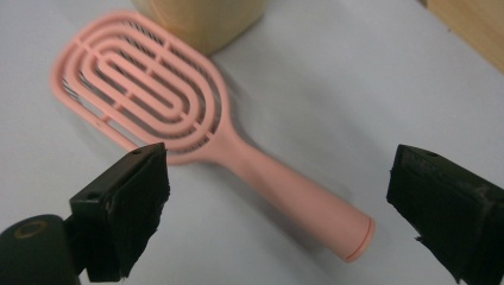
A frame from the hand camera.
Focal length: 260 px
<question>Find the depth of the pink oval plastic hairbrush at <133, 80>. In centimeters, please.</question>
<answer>16.0</answer>
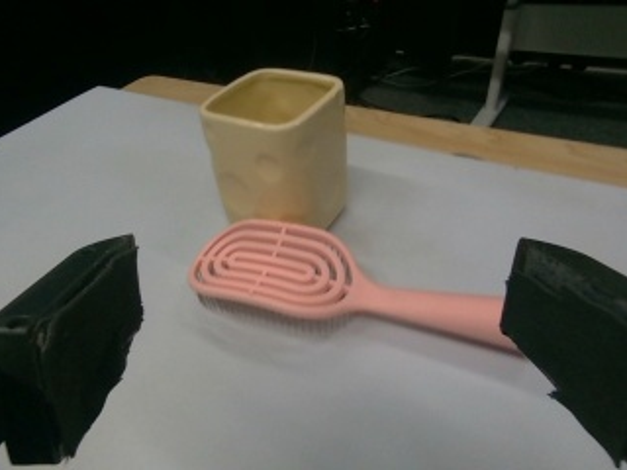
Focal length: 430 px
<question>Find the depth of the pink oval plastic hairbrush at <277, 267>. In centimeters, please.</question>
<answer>28.0</answer>
